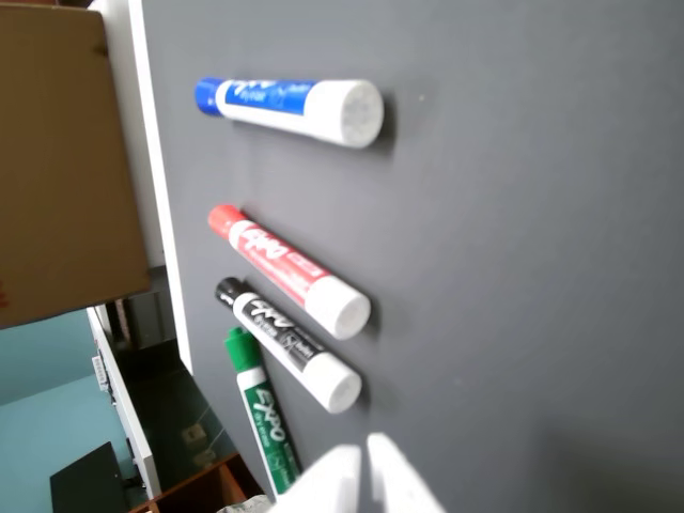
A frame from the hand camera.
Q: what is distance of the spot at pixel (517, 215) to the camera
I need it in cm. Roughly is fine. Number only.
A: 9
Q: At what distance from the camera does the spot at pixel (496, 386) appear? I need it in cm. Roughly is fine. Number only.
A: 11
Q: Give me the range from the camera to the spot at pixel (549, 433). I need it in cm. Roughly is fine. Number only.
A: 10
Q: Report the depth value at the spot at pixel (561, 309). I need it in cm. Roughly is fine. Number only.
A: 9
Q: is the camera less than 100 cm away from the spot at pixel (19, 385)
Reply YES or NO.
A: NO
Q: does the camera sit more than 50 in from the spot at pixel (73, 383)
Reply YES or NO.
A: YES
